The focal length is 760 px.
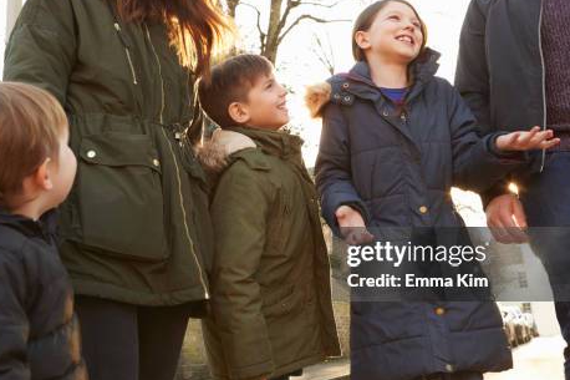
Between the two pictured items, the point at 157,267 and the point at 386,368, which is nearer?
the point at 157,267

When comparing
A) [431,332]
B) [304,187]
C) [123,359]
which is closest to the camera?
[123,359]

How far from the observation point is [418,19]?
3236mm

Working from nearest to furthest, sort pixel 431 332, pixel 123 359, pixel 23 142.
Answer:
pixel 23 142 < pixel 123 359 < pixel 431 332

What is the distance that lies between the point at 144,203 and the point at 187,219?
0.20 meters

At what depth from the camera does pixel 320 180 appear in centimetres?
309

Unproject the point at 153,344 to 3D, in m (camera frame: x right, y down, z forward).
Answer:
(-0.42, 0.50, 2.44)

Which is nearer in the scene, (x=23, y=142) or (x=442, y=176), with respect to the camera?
(x=23, y=142)

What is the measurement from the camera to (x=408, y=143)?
116 inches

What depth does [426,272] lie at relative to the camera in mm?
2784

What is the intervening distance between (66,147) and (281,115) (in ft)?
5.10

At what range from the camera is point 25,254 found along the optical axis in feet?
5.68

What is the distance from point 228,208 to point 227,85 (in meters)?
0.71

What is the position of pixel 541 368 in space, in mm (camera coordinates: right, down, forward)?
(4255, 2947, 12698)

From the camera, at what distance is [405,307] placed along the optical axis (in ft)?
9.02

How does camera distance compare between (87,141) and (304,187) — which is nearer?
(87,141)

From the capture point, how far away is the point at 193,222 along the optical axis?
97.1 inches

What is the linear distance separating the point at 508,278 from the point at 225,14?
164 cm

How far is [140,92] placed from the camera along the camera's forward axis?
7.95 feet

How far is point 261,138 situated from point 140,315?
1.10 m

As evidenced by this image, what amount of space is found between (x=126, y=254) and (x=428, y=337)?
112cm

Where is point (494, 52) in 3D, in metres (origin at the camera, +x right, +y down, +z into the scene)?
(0.82, -0.54, 2.98)

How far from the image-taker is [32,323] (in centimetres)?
175
